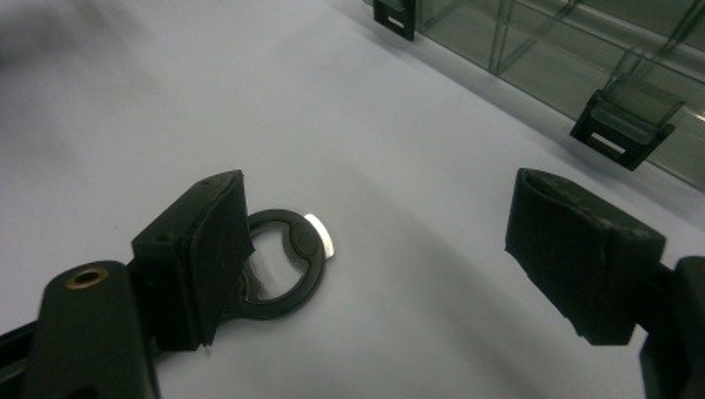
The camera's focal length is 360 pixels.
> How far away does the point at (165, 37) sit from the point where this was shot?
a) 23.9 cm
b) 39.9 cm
a
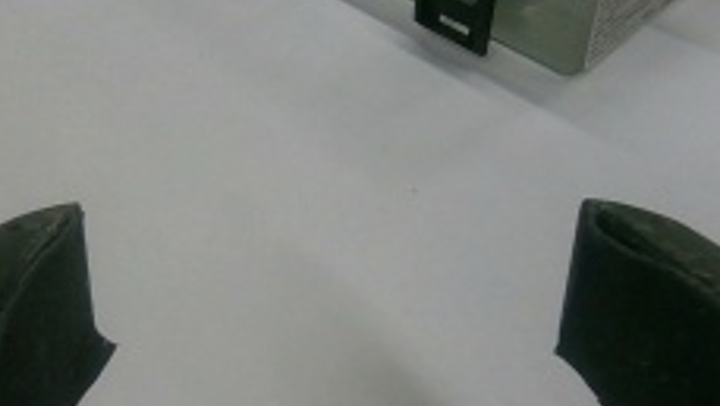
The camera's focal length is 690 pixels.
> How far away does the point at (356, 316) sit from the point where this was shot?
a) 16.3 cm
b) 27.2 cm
a
